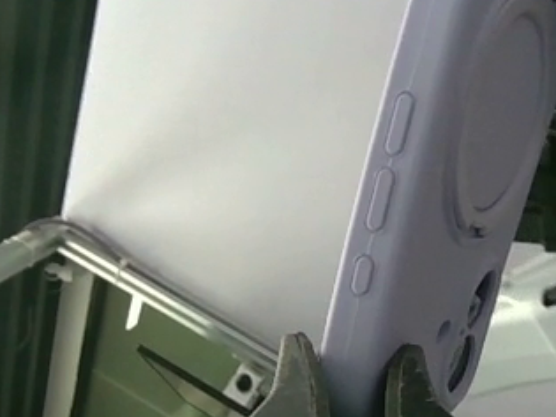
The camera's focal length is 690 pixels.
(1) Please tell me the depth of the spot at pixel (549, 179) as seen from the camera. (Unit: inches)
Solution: 11.5 inches
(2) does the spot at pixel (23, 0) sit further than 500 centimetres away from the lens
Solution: no
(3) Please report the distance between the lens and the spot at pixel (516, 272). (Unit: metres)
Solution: 0.367 metres
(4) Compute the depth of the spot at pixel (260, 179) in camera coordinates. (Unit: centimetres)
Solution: 85.1 centimetres
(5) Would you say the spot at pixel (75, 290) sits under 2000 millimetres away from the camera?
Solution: no
